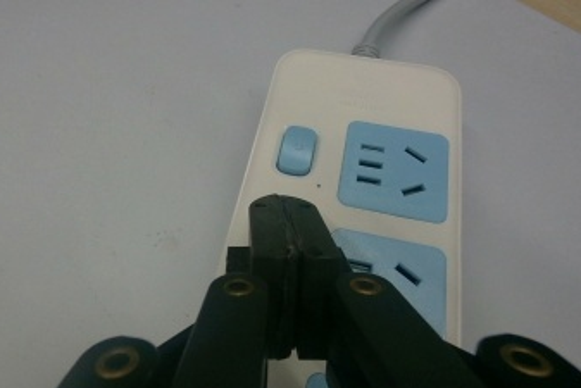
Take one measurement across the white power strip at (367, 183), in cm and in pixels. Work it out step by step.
Physical size ~ 6.9 cm
Edge pixels: (253, 150), (461, 210)
Size in the image = sqrt((461 - 253)**2 + (210 - 150)**2) = 216 px
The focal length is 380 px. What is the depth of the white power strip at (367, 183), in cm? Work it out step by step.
Depth = focal length * physical size / size in the image = 380 * 6.9 / 216 = 12.1 cm
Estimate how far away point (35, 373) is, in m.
0.129
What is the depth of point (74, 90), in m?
0.186
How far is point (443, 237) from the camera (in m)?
0.112
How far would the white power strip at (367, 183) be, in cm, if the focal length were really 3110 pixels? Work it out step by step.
Depth = focal length * physical size / size in the image = 3110 * 6.9 / 216 = 99.3 cm
